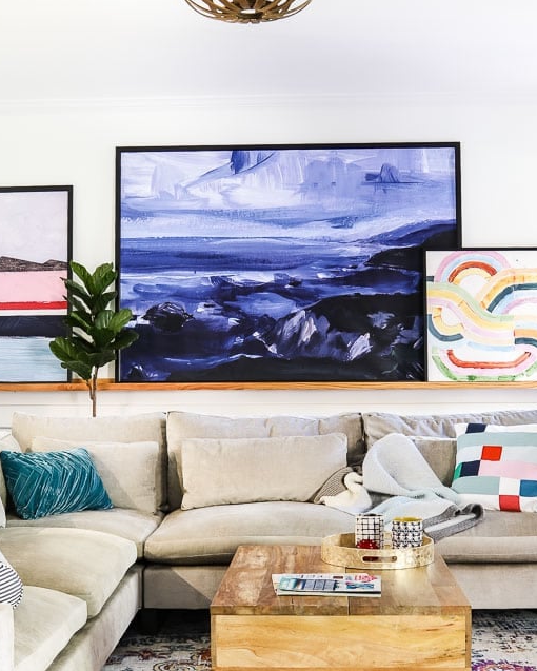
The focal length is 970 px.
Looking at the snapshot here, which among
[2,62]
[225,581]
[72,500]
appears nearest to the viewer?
[225,581]

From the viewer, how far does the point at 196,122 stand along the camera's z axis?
5862mm

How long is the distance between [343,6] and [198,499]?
227 cm

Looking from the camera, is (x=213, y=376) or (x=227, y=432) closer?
(x=227, y=432)

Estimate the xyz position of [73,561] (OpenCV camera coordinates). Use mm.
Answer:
(-636, 737, 3134)

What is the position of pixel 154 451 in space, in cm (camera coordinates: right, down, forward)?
(-52, 53, 441)

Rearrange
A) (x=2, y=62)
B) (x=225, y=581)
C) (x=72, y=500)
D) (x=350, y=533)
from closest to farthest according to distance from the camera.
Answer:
1. (x=225, y=581)
2. (x=350, y=533)
3. (x=72, y=500)
4. (x=2, y=62)

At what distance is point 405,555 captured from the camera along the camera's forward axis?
9.87ft

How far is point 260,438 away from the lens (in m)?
4.42

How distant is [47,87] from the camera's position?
558cm

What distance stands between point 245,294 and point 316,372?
619 millimetres

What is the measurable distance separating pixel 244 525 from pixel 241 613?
50.9 inches

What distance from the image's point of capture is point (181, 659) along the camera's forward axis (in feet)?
11.3

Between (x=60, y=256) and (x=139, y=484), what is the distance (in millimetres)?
1997

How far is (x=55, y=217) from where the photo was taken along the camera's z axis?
5.85 metres

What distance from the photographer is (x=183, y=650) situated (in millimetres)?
3580

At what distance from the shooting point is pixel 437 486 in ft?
13.7

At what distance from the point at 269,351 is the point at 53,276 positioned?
53.3 inches

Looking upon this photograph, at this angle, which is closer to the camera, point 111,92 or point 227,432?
point 227,432

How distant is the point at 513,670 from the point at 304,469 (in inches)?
52.6

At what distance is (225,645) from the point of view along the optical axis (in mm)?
2527

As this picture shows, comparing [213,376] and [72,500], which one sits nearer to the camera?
[72,500]

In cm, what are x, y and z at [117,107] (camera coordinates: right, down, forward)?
(-89, -133, 585)
